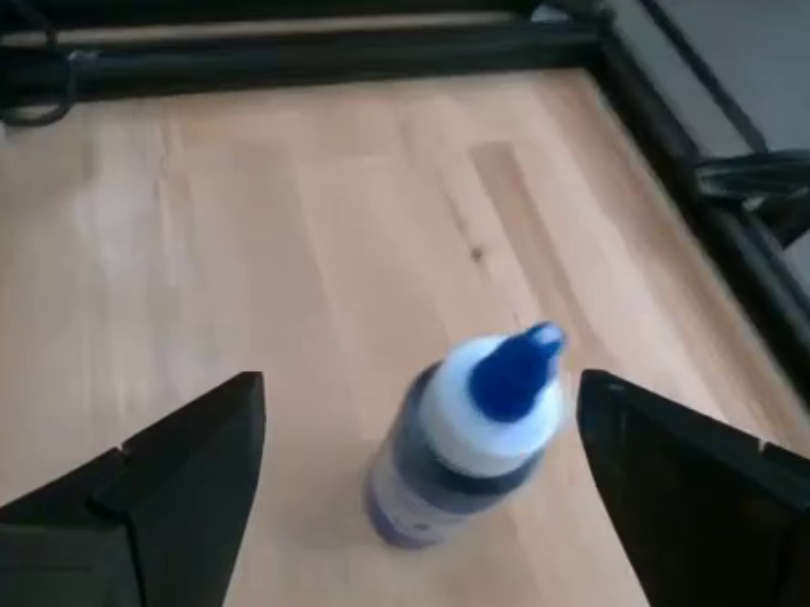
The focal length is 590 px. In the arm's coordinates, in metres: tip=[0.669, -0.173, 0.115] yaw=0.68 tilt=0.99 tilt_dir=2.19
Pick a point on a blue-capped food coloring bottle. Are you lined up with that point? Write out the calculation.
Blue-capped food coloring bottle: pixel (468, 435)
Where the gripper would land, going straight down: (400, 468)
Error right in the image ≈ 0.011 m
Error up in the image ≈ -0.002 m
Image right, in the arm's axes = (cos(yaw), sin(yaw)) = (cos(0.68), sin(0.68)) = (0.778, 0.629)
Image up, in the arm's axes = (-sin(yaw), cos(yaw)) = (-0.629, 0.778)
Move = error right · image right + error up · image up = 0.011 · (0.778, 0.629) + (-0.002) · (-0.629, 0.778) = (0.010, 0.005) m
Target = tip + move = (0.669, -0.173) + (0.010, 0.005) = (0.679, -0.168) m
Distance to move = √(0.010² + 0.005²) = 0.011 m
Lined up (within 0.02 m)? 0.011 < 0.02, so yes
